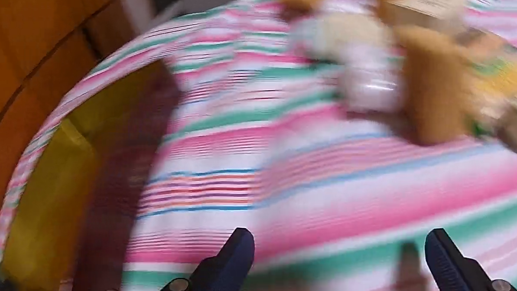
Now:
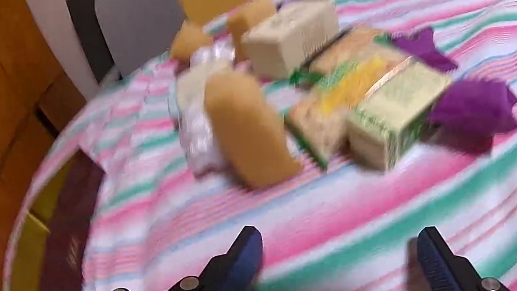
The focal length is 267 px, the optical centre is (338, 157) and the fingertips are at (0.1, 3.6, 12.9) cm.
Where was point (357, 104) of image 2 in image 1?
out of view
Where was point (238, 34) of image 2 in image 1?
out of view
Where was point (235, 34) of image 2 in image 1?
out of view
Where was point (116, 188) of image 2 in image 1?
[213, 109]
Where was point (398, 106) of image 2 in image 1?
out of view
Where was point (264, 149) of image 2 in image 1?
[449, 108]
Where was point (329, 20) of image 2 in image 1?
[461, 15]
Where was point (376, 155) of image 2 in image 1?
out of view
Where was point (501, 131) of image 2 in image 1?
out of view
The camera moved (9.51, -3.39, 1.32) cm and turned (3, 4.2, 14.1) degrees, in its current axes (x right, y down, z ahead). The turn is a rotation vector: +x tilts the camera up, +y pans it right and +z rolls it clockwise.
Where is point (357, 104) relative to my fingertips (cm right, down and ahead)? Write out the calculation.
Match in image 1: out of view, so can't triangulate
Depth by eye ≈ 16.3 cm
Right of the camera = (x − centre x) × depth / focal length = (357 − 338) × 16.3 / 267 = 1.2 cm
Down from the camera = (y − centre y) × depth / focal length = (104 − 157) × 16.3 / 267 = -3.2 cm
Offset = (right, down, depth) − fingertips = (1.2, -3.2, 16.3) − (0.1, 3.6, 12.9) = (1.1, -6.8, 3.4) cm
Between the fingers? no
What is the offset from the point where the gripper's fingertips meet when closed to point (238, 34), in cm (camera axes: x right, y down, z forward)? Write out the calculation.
Match in image 1: out of view, so can't triangulate
Depth by eye ≈ 25.5 cm
Right of the camera ≈ -10.9 cm
Down from the camera ≈ -13.5 cm
Offset = (right, down, depth) − fingertips = (-10.9, -13.5, 25.5) − (0.1, 3.6, 12.9) = (-11.0, -17.1, 12.6) cm
Between the fingers? no
